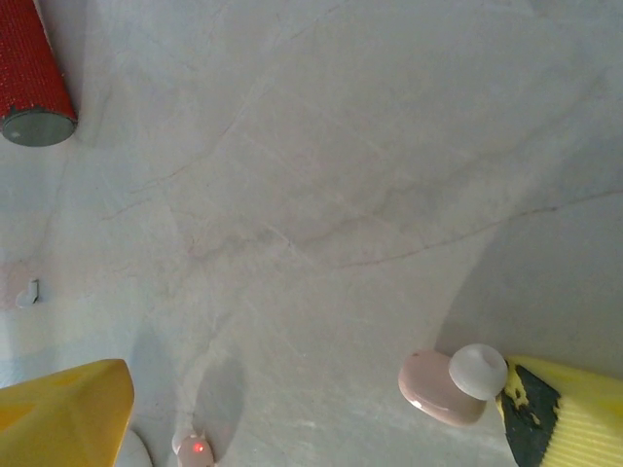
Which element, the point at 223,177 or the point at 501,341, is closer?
the point at 501,341

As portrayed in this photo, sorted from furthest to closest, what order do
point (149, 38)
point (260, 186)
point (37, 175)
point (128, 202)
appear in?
point (37, 175) > point (128, 202) > point (149, 38) > point (260, 186)

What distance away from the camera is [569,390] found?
0.232 feet

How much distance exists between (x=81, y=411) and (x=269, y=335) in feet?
0.26

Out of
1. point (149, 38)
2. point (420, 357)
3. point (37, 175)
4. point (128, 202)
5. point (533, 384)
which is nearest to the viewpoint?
point (533, 384)

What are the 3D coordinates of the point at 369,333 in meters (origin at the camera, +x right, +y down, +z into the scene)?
(0.019, 0.030, 0.118)

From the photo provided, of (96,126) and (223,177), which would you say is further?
(96,126)

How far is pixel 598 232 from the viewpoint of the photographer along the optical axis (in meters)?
0.08

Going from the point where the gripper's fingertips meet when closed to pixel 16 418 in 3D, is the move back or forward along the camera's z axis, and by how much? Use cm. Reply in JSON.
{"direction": "back", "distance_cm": 2.6}

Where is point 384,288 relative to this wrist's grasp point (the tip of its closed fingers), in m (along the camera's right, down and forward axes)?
(0.022, -0.019, 0.020)

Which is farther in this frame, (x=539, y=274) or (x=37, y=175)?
(x=37, y=175)

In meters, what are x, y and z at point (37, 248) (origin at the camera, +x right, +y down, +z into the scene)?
(-0.226, 0.012, 0.318)

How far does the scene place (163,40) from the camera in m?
0.17

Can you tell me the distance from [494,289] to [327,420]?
7.6 cm

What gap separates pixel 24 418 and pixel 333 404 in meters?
0.09

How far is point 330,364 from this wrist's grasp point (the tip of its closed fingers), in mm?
39

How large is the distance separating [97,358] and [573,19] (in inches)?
11.88

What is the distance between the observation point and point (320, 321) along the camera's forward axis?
0.427 feet

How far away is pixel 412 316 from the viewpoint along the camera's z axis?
108 millimetres

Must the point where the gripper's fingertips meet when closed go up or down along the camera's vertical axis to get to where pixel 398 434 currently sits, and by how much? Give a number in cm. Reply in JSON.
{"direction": "down", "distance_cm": 2.6}

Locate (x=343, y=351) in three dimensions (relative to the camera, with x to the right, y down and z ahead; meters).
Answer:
(0.012, 0.038, 0.126)

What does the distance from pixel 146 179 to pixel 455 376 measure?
165mm

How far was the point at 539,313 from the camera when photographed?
0.288 feet

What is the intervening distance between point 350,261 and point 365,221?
0.54 inches

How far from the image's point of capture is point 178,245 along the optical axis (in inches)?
7.09

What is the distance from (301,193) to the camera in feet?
0.42

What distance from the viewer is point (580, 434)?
6.6 centimetres
